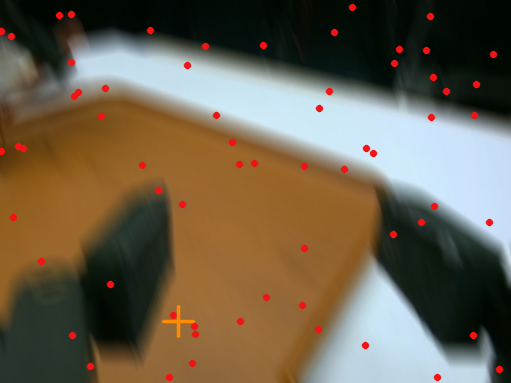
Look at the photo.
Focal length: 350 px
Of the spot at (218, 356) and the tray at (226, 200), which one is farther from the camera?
the tray at (226, 200)
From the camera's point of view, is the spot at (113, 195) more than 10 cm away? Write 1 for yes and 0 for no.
1
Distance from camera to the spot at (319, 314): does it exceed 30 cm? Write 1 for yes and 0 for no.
0
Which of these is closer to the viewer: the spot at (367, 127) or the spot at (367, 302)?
the spot at (367, 302)
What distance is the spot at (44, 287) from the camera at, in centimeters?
6.5 cm
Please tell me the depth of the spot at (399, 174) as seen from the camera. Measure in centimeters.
32.0 cm
